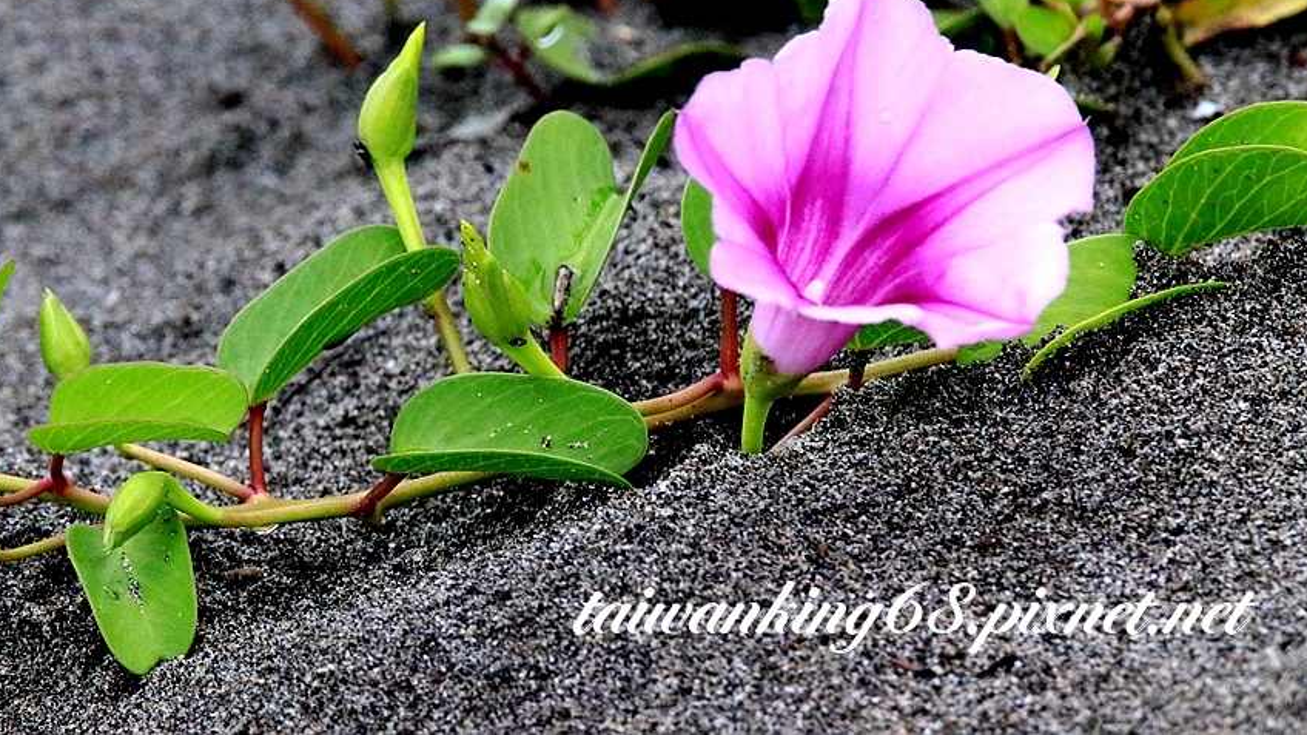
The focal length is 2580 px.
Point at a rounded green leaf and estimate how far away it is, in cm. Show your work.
Location: (517, 430)
Opposite edges: (395, 427), (643, 430)
Size in the image = √((643 − 395)² + (430 − 427)²) = 248 px
Physical size ≈ 3.6 cm
Depth = focal length × physical size ÷ size in the image = 2580 × 3.6 ÷ 248 = 37.5 cm
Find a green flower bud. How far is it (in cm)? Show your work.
Location: (500, 305)
Opposite edges: (461, 222), (540, 376)
Size in the image = √((540 − 461)² + (376 − 222)²) = 173 px
Physical size ≈ 2.4 cm
Depth = focal length × physical size ÷ size in the image = 2580 × 2.4 ÷ 173 = 35.8 cm
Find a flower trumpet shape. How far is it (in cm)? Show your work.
Location: (887, 182)
Opposite edges: (685, 165), (1091, 198)
Size in the image = √((1091 − 685)² + (198 − 165)²) = 407 px
Physical size ≈ 5.5 cm
Depth = focal length × physical size ÷ size in the image = 2580 × 5.5 ÷ 407 = 34.9 cm
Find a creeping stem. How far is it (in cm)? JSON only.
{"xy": [383, 490], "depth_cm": 38.5}
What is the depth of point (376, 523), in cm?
39.3
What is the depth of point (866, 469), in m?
0.366
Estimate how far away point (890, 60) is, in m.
0.347
